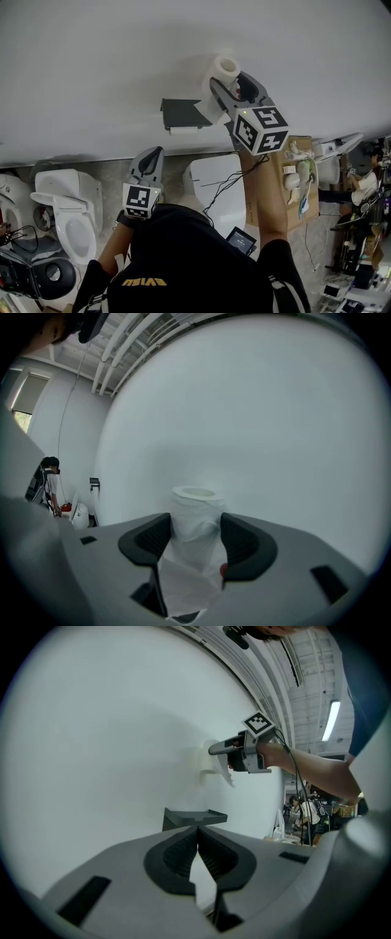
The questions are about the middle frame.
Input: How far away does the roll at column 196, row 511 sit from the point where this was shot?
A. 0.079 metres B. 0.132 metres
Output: A
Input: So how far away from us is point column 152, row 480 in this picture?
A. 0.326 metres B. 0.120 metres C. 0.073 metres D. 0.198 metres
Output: D
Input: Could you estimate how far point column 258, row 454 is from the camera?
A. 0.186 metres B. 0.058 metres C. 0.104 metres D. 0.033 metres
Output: C
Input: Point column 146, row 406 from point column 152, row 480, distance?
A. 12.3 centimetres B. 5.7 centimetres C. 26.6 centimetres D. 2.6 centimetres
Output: C
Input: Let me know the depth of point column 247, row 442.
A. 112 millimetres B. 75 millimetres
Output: A
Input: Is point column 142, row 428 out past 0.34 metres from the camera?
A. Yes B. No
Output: B
